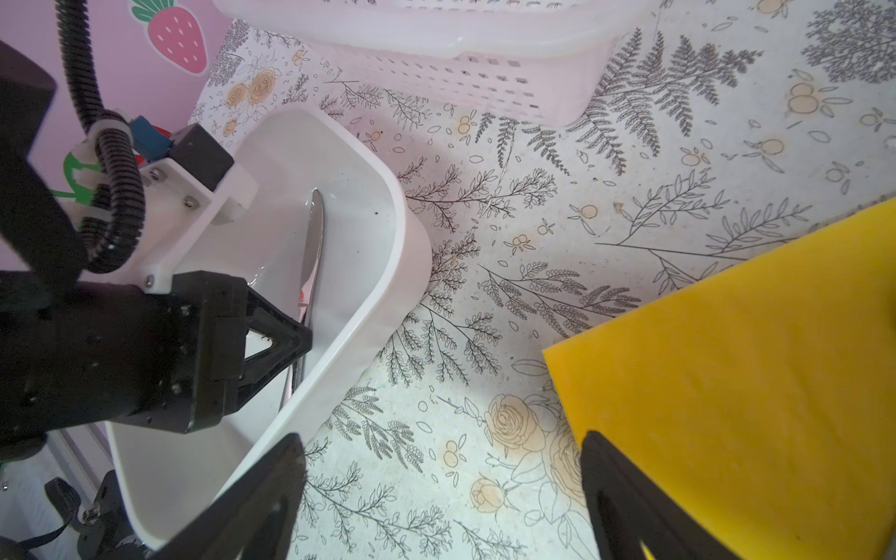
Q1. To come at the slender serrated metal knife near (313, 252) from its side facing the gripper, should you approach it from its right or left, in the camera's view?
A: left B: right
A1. B

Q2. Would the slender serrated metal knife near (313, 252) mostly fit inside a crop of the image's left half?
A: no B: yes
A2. B

